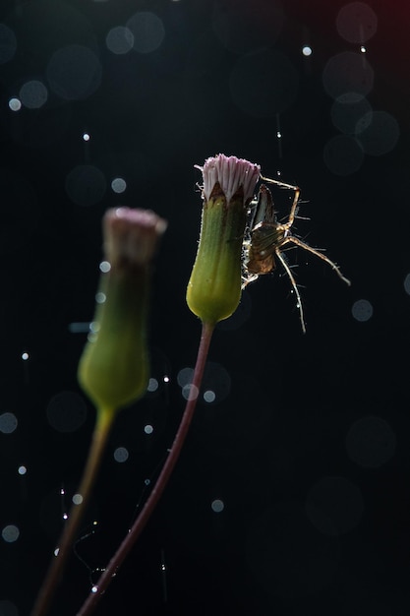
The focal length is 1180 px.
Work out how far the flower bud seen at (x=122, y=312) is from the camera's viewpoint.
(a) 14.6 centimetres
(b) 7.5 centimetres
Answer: (b) 7.5 centimetres
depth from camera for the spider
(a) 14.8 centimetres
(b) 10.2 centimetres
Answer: (b) 10.2 centimetres
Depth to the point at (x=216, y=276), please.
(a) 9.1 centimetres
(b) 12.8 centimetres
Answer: (a) 9.1 centimetres
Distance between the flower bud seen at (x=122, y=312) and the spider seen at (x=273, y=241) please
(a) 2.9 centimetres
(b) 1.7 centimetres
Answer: (a) 2.9 centimetres
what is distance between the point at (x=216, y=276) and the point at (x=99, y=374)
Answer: 1.9 centimetres.
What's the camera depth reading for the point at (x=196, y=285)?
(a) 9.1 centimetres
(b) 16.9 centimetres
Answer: (a) 9.1 centimetres
